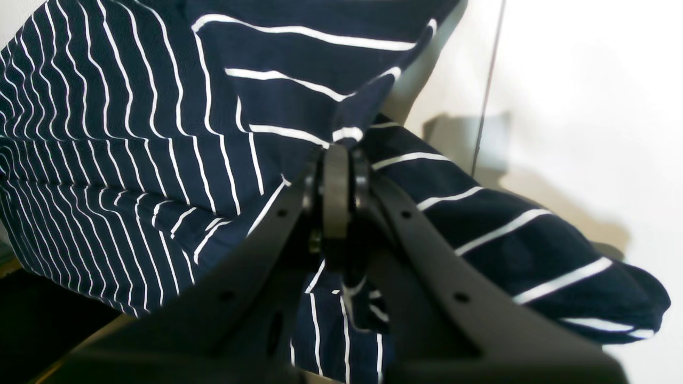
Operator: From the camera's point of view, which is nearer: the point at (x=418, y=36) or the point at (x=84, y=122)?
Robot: the point at (x=418, y=36)
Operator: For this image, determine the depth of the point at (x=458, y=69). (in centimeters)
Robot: 14.5 cm
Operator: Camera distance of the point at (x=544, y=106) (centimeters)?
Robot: 13.7 cm
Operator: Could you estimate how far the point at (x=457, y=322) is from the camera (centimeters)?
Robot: 5.3 cm
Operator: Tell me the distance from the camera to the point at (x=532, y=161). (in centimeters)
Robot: 14.5 cm
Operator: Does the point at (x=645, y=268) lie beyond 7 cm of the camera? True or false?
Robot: true
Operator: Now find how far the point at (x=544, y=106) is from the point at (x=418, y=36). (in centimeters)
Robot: 6.8 cm
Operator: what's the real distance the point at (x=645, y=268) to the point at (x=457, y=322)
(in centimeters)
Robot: 15.8 cm
